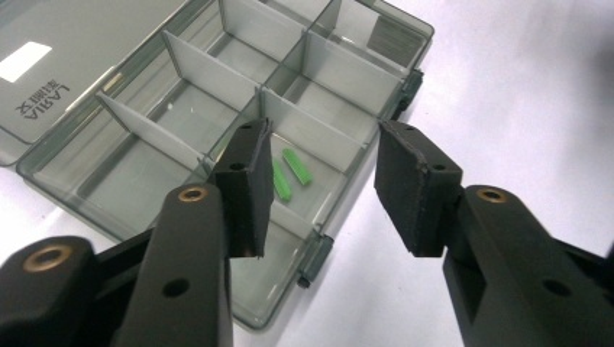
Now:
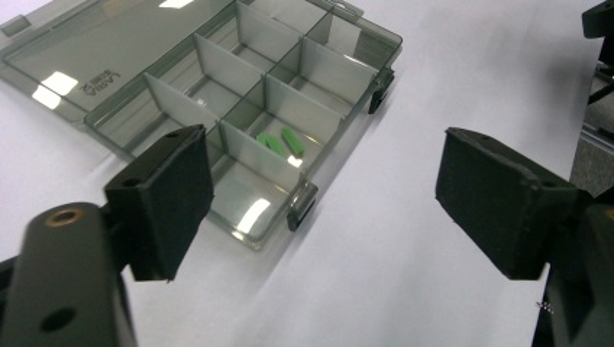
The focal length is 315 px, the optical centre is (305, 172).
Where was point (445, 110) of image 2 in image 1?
[478, 114]
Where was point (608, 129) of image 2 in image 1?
out of view
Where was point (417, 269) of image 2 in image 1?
[451, 324]
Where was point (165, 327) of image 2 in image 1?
out of view
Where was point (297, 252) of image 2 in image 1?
[309, 312]
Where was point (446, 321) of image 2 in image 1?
out of view
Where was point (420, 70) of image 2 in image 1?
[447, 60]
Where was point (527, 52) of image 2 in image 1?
[573, 32]
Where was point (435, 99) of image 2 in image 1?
[465, 99]
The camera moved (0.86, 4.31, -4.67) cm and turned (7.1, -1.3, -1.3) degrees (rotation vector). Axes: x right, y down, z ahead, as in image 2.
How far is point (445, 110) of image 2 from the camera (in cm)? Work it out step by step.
Match in image 1: (478, 114)
Lens distortion: small
With the camera's turn undone = (478, 114) rotated by (-7.1, 1.3, 1.3) degrees = (486, 157)
Shift in y = 157 − 110 = 47 px
Pixels from centre = 157 − 172 = -15 px
Depth = (focal length × move down − pixels from centre × move ahead) ÷ shift = (315 × 4.31 − (-15) × (-4.67)) ÷ 47 = (1357.65 − 70.05) ÷ 47 = 1287.6 ÷ 47 = 27.4 cm
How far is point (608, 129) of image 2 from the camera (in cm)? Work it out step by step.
Match in image 1: out of view, so can't triangulate
Depth by eye ≈ 116.9 cm
